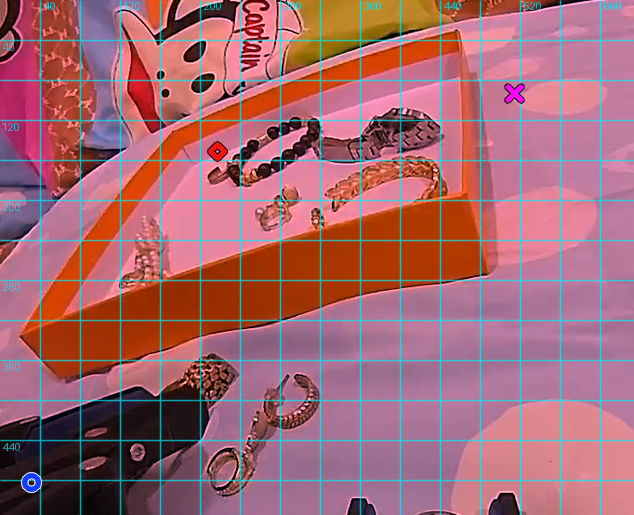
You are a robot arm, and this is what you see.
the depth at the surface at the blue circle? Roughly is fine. I'd say 4 inches.
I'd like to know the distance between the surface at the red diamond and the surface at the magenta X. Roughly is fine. roughly 8 inches
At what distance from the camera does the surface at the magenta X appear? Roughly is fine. Roughly 11 inches.
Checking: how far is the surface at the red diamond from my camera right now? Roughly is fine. The depth is 16 inches.
